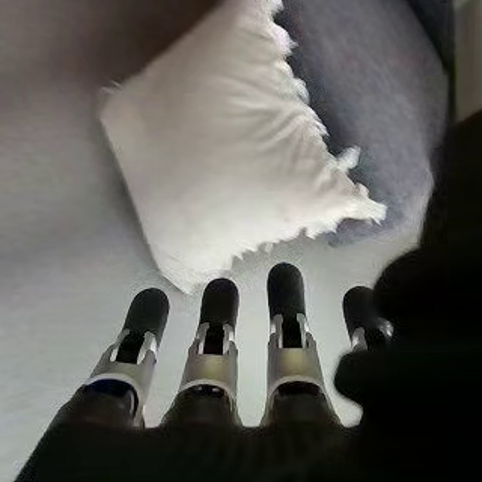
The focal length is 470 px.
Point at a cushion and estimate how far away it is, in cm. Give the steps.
Position in the image: (216, 134)
Opposite edges: (178, 40), (273, 242)
Size in the image = √((273 - 178)² + (242 - 40)²) = 223 px
Actual size ≈ 37.3 cm
Depth = focal length × actual size / size in the image = 470 × 37.3 / 223 = 78.6 cm
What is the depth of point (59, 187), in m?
0.82
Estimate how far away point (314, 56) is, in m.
0.80
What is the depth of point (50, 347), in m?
0.72
